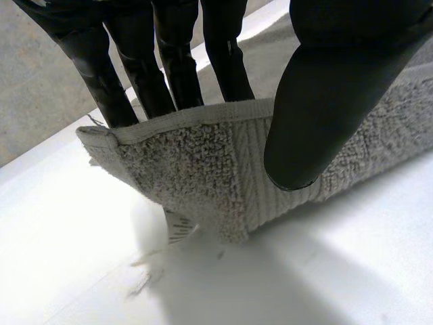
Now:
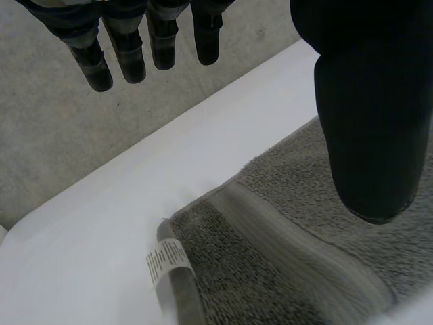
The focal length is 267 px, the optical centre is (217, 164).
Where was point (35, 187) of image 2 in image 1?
[3, 143]
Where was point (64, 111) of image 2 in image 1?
[30, 61]
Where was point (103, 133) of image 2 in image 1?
[74, 88]
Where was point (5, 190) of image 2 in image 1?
out of view
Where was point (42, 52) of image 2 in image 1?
out of view
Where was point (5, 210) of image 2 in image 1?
out of view
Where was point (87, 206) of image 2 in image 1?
[59, 155]
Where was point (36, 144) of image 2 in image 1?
[2, 96]
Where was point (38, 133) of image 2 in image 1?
[2, 84]
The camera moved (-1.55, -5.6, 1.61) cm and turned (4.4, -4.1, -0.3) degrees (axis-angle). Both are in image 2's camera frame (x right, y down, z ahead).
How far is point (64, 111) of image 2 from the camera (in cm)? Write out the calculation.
In image 1: (30, 61)
Lens distortion: small
Without the rotation = (30, 61) rotated by (-4.4, 4.1, 0.3) degrees = (62, 87)
Disparity in y = 87 - 111 = -24 px
Pixels from centre = 87 - 164 = -77 px
Depth = (focal length * move down - pixels from centre * move ahead) / disparity = (267 * (-5.6) - (-77) * 1.61) / (-24) = (-1495.2 - (-123.97)) / (-24) = -1371.23 / (-24) = 57.1 cm
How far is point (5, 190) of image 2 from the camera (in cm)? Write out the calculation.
In image 1: out of view, so can't triangulate
Depth: about 57.0 cm
